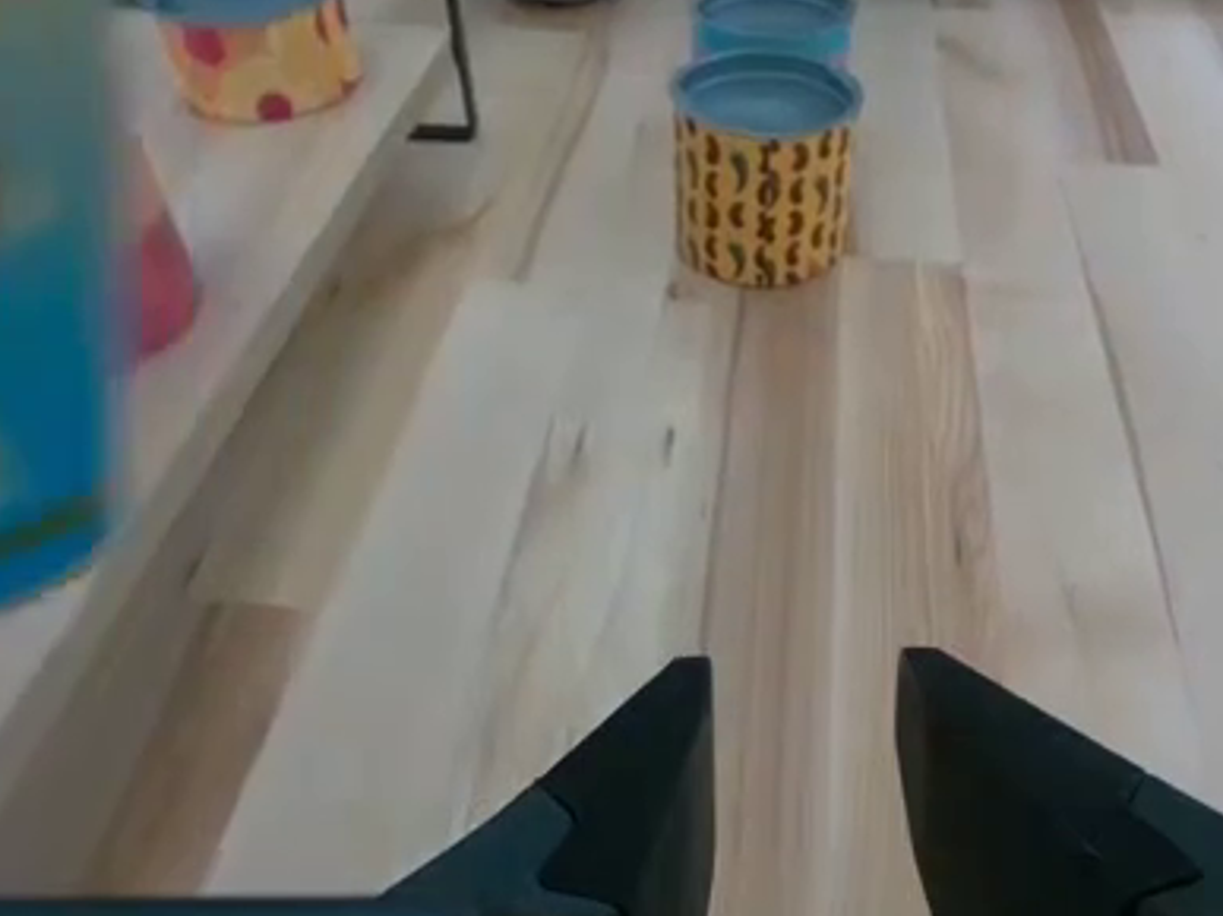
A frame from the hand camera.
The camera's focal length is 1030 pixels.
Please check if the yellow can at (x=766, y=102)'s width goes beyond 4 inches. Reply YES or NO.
NO
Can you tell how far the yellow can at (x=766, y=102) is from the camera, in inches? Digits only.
13.4
